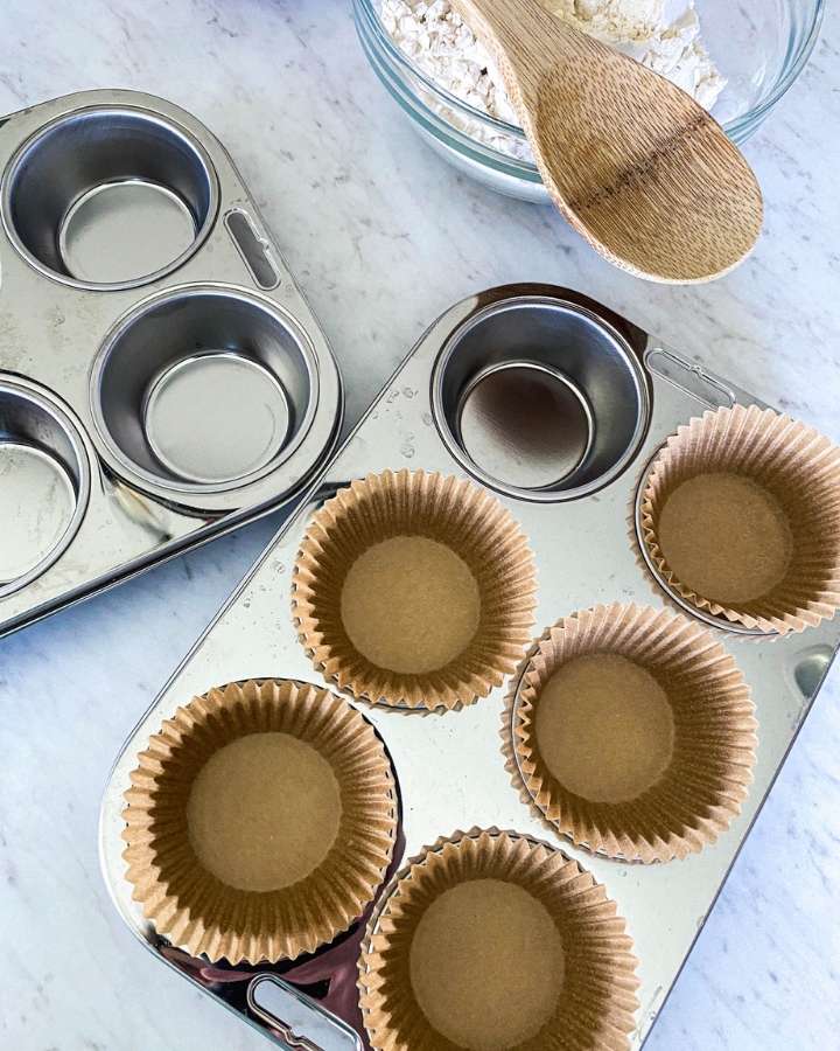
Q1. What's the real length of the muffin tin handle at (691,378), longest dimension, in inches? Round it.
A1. About 1 in.

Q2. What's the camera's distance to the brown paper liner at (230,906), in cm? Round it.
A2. About 32 cm.

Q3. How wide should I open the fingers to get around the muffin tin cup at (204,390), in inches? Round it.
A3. About 3 in.

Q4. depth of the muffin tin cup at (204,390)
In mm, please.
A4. About 378 mm.

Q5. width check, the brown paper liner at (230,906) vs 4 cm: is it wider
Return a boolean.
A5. True

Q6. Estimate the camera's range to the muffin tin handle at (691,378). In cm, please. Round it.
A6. About 37 cm.

